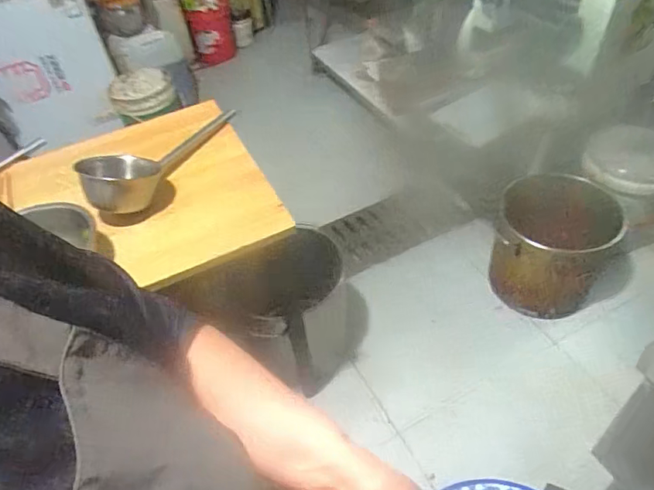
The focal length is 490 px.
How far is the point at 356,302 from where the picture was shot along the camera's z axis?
176.5cm

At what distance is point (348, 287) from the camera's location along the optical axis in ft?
5.79

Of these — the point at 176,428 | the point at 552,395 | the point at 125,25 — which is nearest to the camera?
the point at 176,428

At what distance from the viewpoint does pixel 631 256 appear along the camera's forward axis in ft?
5.82

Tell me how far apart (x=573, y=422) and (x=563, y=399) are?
2.97 inches

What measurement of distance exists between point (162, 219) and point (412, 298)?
1014mm

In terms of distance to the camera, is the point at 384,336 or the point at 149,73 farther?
the point at 149,73

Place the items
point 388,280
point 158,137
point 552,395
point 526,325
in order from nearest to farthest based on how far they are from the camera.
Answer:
point 158,137
point 552,395
point 526,325
point 388,280

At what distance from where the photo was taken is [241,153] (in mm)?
1156

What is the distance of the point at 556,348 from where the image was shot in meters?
1.56

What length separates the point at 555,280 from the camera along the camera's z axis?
1.55 meters

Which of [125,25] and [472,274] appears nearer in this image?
[472,274]

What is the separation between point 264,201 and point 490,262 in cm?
97.0

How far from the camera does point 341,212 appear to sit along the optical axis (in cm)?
235.6

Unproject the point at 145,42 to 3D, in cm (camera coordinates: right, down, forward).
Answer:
(-83.8, -93.3, 225.0)

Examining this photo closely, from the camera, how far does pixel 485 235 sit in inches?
71.03

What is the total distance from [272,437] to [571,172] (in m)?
1.48

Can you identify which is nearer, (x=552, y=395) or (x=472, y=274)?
(x=552, y=395)

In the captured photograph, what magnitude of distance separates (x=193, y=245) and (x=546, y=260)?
107.5 centimetres

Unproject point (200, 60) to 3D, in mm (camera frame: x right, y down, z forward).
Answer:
(-591, -865, 2288)

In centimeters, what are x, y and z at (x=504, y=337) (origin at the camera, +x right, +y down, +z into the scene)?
(59.4, 31.0, 163.6)

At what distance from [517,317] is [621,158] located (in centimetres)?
62.1

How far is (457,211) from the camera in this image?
6.210 ft
